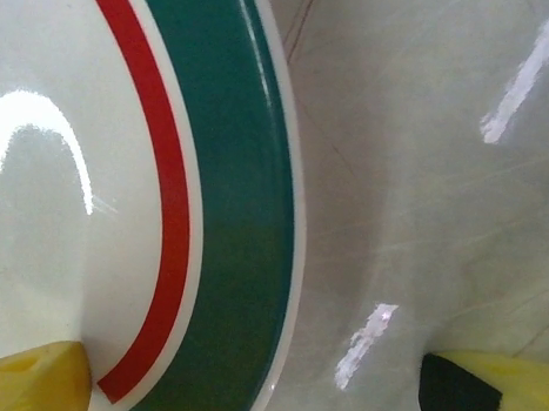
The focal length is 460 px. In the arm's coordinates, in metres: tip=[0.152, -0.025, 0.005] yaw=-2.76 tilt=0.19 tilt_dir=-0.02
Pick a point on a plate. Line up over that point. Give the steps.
Plate: at (223, 200)
Spot straight below the gripper: (260, 363)
Offset right in the picture ≈ -0.004 m
Offset up in the picture ≈ 0.039 m
Picture right, in the arm's axes = (cos(yaw), sin(yaw)) = (cos(-2.76), sin(-2.76)) = (-0.928, -0.372)
Picture up, in the arm's axes = (-sin(yaw), cos(yaw)) = (0.372, -0.928)
Move = offset right × picture right + offset up × picture up = -0.004 × (-0.928, -0.372) + 0.039 × (0.372, -0.928) = (0.018, -0.035) m
New position = tip + move = (0.152, -0.025) + (0.018, -0.035) = (0.170, -0.060) m
Length of the move = √(0.018² + (-0.035)²) = 0.039 m
Lined up before the move (within 0.02 m)? 0.039 ≥ 0.02, so no
